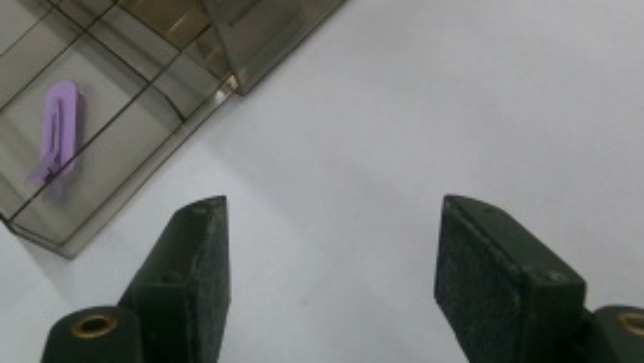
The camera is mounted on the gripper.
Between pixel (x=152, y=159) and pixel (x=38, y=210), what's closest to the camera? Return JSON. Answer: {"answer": "pixel (x=38, y=210)"}
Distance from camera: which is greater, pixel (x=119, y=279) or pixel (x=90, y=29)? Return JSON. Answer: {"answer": "pixel (x=90, y=29)"}
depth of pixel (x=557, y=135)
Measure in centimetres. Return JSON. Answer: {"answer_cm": 17.5}
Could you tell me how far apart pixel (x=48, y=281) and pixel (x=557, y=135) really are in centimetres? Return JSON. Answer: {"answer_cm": 18.1}
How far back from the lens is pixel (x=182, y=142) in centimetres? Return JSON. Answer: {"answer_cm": 19.0}
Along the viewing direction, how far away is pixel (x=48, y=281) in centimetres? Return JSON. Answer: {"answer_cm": 17.3}
